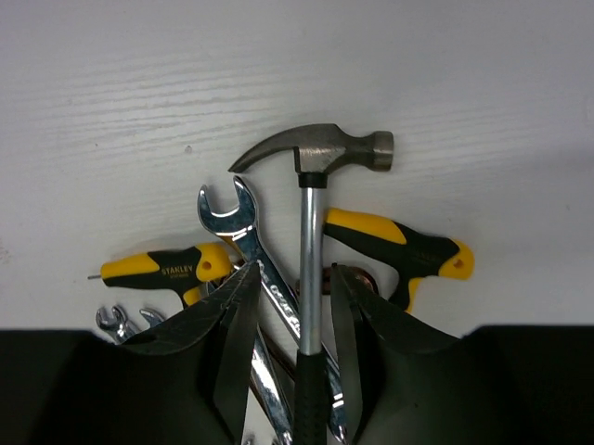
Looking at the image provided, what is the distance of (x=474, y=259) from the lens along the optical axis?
0.604 feet

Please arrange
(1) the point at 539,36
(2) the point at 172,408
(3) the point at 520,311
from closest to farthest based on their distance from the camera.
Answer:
(2) the point at 172,408, (1) the point at 539,36, (3) the point at 520,311

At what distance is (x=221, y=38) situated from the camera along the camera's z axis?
0.187 m

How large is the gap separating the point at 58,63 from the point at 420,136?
0.648 feet

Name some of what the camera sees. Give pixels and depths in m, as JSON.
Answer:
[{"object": "black-handled hammer", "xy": [315, 154], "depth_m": 0.180}, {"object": "yellow-and-black screwdriver", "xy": [164, 267], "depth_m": 0.197}, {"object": "silver wrench", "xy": [233, 220], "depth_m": 0.197}]

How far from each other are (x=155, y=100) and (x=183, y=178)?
44mm

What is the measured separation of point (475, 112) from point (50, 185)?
23.7 cm

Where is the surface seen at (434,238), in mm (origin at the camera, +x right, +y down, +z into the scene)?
(72, 9, 186)

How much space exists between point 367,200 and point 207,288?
10.0 centimetres

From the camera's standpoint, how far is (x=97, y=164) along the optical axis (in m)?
0.205

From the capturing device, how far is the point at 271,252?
20.4cm

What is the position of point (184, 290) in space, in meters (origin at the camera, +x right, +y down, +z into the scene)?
(-0.060, 0.038, 0.201)

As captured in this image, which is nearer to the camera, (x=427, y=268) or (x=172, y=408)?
(x=172, y=408)

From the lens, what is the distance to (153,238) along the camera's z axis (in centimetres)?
21.0

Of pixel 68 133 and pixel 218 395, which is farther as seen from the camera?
pixel 68 133

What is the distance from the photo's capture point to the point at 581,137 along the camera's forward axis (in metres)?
0.180

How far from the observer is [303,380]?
0.194 m

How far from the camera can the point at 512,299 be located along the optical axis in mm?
198
